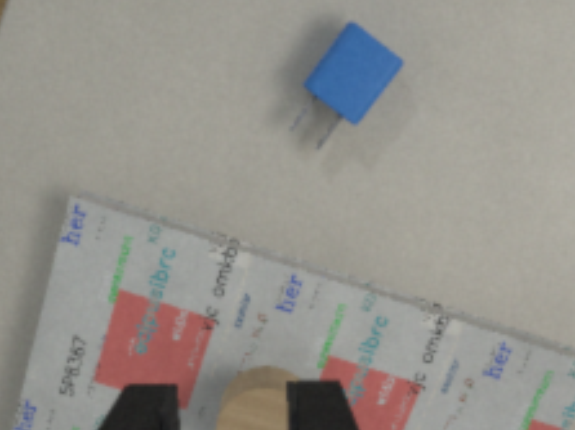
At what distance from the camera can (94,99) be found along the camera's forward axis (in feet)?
0.93

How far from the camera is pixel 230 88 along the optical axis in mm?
282

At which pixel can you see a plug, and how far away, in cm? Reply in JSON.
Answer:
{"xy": [351, 75], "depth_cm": 26.4}

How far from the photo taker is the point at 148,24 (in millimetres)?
277

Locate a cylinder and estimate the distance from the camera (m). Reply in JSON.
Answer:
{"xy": [256, 420], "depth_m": 0.275}

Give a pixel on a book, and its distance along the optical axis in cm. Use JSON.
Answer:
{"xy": [305, 323], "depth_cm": 28.8}

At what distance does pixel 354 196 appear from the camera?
0.29 m

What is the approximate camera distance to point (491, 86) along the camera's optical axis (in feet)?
0.93

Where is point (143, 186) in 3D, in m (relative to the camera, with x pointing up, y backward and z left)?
(0.011, -0.291, 0.061)

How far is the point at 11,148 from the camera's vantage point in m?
0.29

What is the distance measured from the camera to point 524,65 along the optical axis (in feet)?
0.92

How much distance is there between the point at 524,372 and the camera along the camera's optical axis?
0.29 m
